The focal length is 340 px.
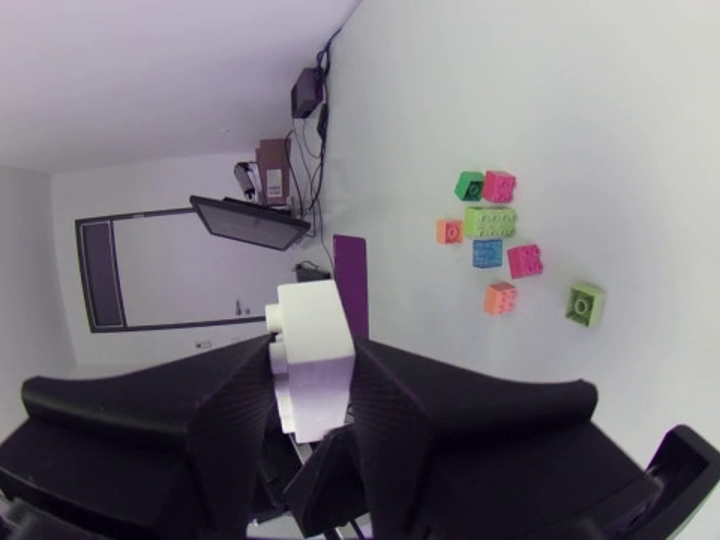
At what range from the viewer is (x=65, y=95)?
752mm

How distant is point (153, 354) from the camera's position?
261.7 centimetres

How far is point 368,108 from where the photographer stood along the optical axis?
673mm

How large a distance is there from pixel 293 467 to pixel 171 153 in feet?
8.962

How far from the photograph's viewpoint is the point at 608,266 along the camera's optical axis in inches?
9.58

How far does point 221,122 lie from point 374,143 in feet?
4.476

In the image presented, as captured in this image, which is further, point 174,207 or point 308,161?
point 174,207

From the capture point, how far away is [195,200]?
91.5cm

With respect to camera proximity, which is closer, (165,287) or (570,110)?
(570,110)

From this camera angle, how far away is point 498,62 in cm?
31.9

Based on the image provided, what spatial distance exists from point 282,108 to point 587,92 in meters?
1.617

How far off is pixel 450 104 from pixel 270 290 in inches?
106.30

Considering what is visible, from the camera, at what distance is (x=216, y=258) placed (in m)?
2.708

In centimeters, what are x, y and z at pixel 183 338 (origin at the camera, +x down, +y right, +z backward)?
(62.7, -154.1, -270.1)

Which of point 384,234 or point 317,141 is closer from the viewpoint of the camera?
point 384,234

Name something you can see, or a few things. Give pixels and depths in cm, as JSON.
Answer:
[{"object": "orange brick", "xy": [450, 233], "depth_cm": 44.2}, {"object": "pink brick", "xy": [501, 186], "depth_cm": 33.5}, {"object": "pale green brick", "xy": [488, 221], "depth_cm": 33.4}, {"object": "blue brick", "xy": [488, 251], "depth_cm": 37.3}]

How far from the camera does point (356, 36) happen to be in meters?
0.663

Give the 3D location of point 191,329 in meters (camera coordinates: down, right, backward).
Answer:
(0.540, -1.467, -2.716)
